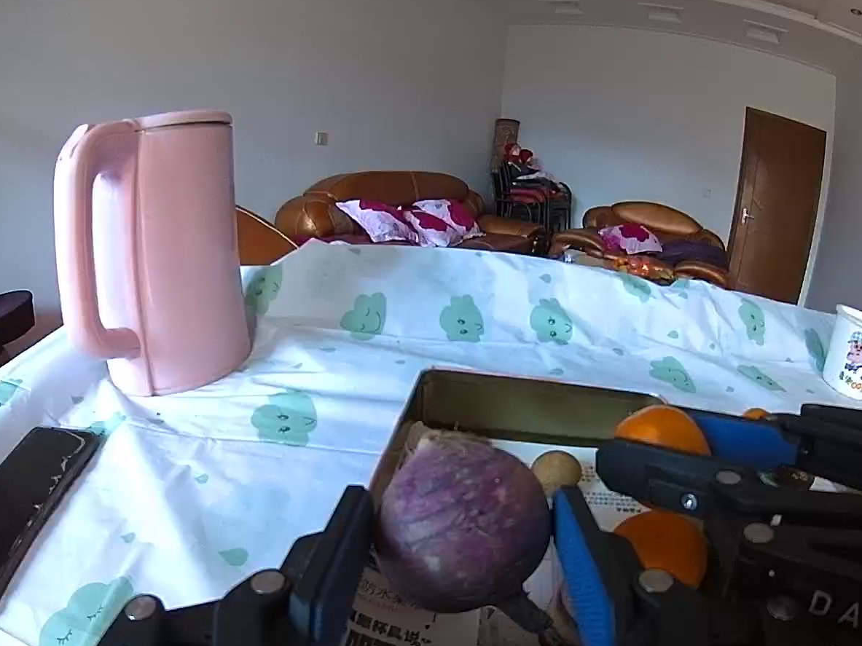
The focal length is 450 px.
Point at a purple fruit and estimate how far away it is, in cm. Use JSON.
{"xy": [464, 521], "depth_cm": 10.0}
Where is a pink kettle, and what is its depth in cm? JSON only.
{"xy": [144, 195], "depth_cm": 23.2}
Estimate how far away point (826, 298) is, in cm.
293.4
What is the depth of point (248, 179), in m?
2.202
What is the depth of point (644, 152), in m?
3.695
